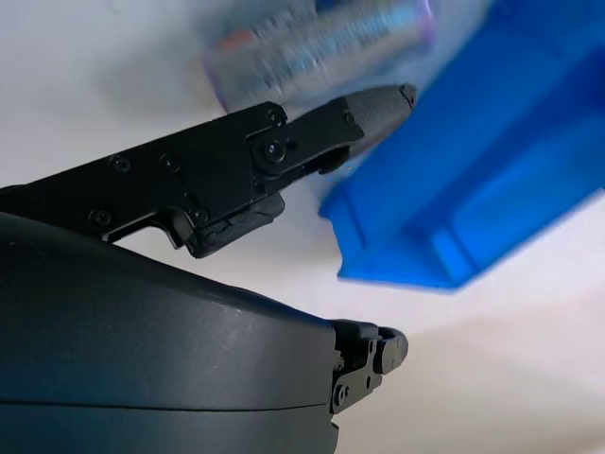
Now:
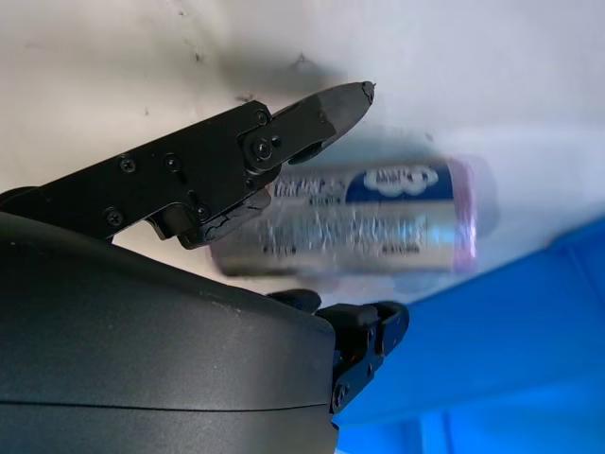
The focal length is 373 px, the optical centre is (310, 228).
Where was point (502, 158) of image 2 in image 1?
out of view
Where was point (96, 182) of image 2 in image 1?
on the gripper
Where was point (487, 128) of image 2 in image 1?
out of view
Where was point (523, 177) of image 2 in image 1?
out of view
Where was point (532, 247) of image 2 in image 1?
[463, 32]
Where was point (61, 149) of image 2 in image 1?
[34, 84]
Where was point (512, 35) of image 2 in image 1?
out of view
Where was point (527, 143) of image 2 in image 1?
out of view
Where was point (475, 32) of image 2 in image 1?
out of view
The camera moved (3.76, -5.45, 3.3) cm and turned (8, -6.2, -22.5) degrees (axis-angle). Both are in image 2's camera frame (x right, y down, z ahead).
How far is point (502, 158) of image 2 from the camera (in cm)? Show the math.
Match in image 1: out of view, so can't triangulate
Estimated depth ≈ 17.5 cm
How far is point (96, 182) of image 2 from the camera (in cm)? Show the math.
Match in image 1: it moves with the camera, so can't triangulate
Estimated depth ≈ 6.9 cm
